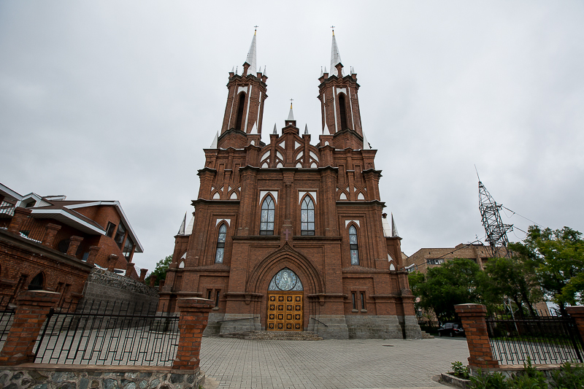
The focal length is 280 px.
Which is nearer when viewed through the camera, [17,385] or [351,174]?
[17,385]

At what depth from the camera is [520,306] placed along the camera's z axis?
23.2 metres

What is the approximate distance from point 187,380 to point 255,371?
2.59 metres

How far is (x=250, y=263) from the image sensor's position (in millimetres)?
19984

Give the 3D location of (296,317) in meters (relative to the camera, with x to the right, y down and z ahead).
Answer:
(0.32, 8.28, 19.02)

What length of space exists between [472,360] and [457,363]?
1.36 feet

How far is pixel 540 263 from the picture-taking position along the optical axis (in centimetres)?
2138

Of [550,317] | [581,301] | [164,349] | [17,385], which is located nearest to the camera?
[17,385]

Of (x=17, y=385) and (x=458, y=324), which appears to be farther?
(x=458, y=324)

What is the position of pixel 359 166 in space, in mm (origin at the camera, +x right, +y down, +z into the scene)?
(5889, -2419, 24703)

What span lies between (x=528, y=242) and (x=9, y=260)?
3356 cm

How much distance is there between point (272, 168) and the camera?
935 inches

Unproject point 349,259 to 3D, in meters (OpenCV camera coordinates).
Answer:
(4.25, 4.82, 21.03)

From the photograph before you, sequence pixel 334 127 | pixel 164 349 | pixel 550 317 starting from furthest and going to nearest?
pixel 334 127 → pixel 164 349 → pixel 550 317

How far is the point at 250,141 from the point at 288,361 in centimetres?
2002

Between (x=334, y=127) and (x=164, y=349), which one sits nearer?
(x=164, y=349)

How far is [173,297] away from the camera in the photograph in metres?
20.5

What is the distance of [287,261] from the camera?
20.3 meters

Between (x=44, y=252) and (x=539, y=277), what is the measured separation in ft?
102

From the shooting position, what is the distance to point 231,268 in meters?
19.6

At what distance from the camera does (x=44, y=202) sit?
21.0 meters

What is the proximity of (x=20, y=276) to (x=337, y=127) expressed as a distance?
2467 centimetres

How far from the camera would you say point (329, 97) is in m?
29.8
